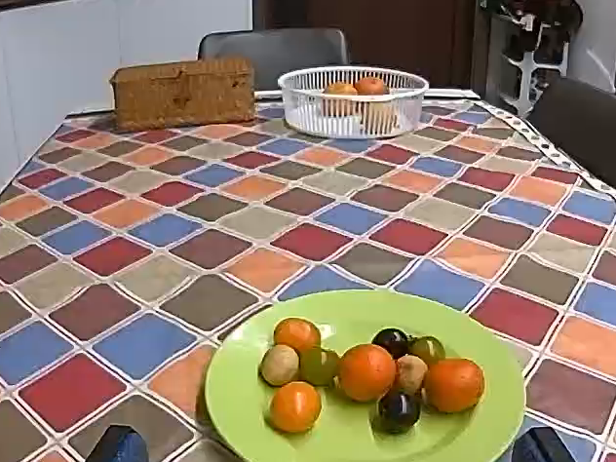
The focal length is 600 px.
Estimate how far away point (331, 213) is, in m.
0.695
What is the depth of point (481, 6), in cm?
224.8
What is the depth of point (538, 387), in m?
0.430
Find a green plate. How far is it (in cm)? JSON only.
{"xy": [344, 458], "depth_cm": 36.4}
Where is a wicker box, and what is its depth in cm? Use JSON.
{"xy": [187, 93], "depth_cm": 99.9}
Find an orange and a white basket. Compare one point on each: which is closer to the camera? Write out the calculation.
Orange: at (365, 370), depth ≈ 39.6 cm
White basket: at (323, 115), depth ≈ 92.9 cm
Depths: 39.6 < 92.9
Closer to the camera: orange
